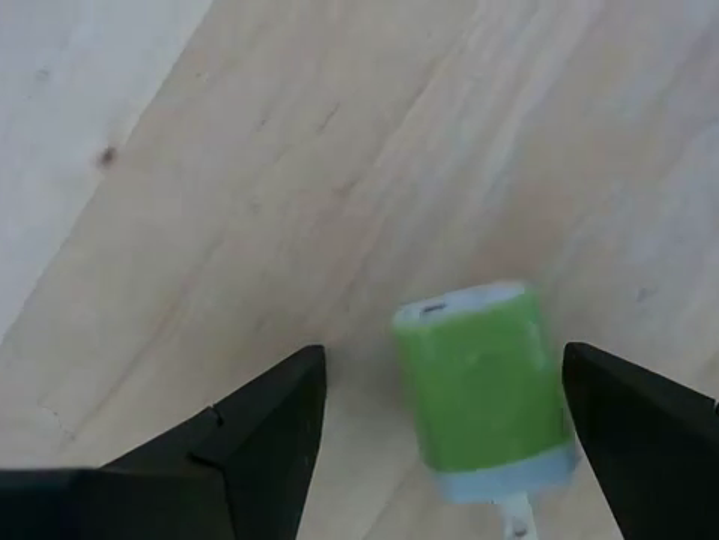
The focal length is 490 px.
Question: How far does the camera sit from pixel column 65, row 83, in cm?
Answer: approximately 10.6 centimetres

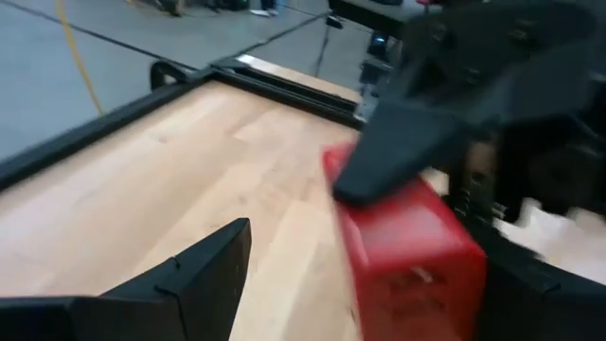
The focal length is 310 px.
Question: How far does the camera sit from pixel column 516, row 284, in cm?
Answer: approximately 6.4 centimetres

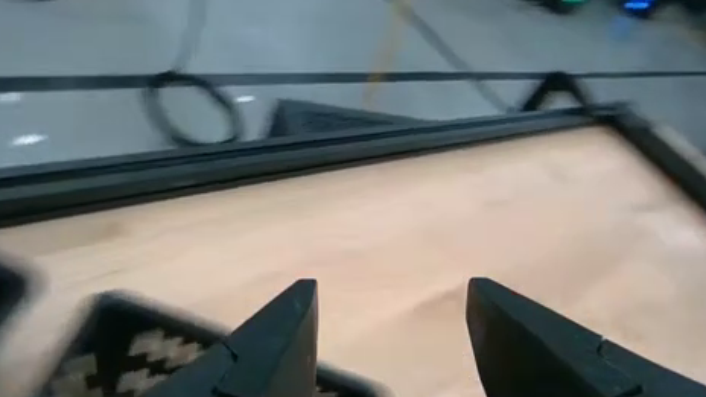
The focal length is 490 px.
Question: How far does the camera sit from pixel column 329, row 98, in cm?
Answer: approximately 199.6 centimetres

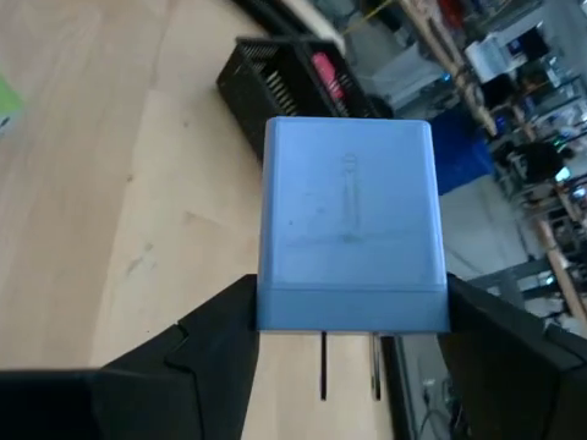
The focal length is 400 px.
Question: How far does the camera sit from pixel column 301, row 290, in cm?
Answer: approximately 9.0 centimetres

